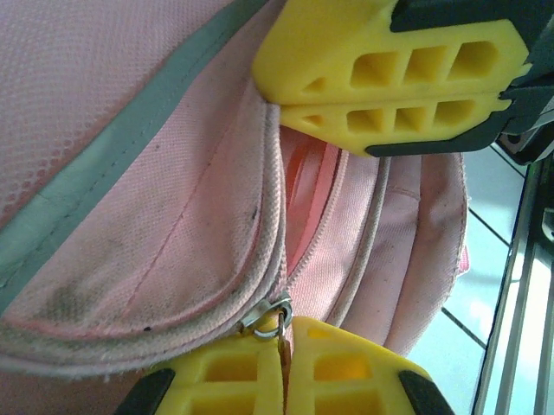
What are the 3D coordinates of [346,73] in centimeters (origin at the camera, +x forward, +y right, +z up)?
(8.2, 1.7, 3.2)

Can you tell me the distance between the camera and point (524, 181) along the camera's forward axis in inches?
13.30

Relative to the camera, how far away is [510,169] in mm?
335

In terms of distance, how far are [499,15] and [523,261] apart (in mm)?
280

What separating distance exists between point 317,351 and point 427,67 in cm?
7.0

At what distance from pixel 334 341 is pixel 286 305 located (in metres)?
0.01

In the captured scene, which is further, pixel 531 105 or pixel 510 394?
pixel 510 394

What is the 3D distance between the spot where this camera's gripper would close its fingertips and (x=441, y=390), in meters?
0.16

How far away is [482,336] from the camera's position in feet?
0.76

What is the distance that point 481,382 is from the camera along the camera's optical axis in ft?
0.70

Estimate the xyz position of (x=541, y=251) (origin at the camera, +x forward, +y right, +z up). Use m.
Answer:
(0.299, 0.234, -0.037)

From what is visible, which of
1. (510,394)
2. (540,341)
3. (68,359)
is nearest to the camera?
(68,359)

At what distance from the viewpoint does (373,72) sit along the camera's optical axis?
0.08 meters

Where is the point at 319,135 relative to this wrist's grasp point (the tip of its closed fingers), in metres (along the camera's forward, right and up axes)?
(0.007, 0.012, 0.056)

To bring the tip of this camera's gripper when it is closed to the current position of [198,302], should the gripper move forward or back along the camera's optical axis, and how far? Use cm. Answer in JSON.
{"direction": "back", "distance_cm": 2.1}

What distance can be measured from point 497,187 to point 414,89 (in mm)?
285

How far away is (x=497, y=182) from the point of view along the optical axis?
316 mm

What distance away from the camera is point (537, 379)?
0.23 meters

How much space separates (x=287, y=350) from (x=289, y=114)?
6.0cm

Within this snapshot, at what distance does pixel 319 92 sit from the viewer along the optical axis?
0.283ft

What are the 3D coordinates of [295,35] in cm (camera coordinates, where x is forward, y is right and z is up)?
(8.6, 0.5, 4.4)

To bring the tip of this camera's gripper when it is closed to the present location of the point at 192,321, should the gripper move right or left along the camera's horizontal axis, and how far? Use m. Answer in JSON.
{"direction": "left", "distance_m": 0.018}

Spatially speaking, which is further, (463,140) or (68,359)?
(463,140)

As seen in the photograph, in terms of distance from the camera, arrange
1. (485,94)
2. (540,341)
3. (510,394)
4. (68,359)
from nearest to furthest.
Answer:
(68,359) → (485,94) → (510,394) → (540,341)

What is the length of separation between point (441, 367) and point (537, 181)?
250 millimetres

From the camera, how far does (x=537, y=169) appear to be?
354 millimetres

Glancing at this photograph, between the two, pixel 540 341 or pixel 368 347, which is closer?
pixel 368 347
